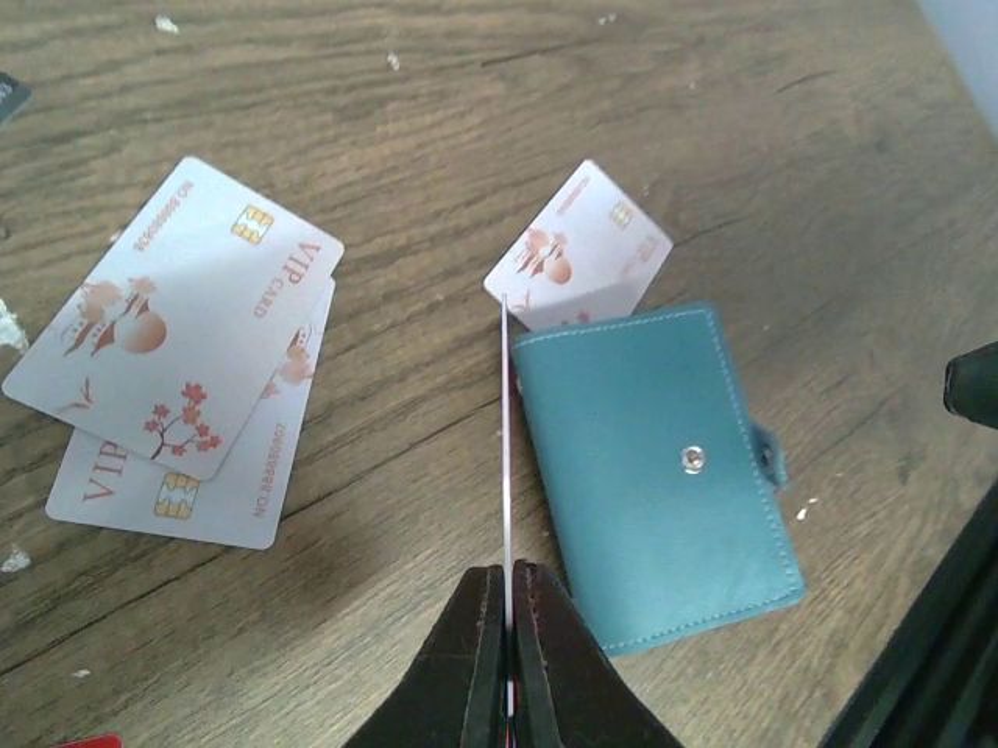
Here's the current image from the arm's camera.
Find the true width of the card holder at <660, 476>. (Unit: m) Answer: 0.080 meters
How long does the white VIP card at <158, 357> measure from end to end in m? Answer: 0.085 meters
With the gripper opened to 0.1 meters, will the white VIP card at <158, 357> fit between the fingers? Answer: yes
Looking at this photo, what's the depth of the card holder at <660, 476> in m? Answer: 0.197 meters
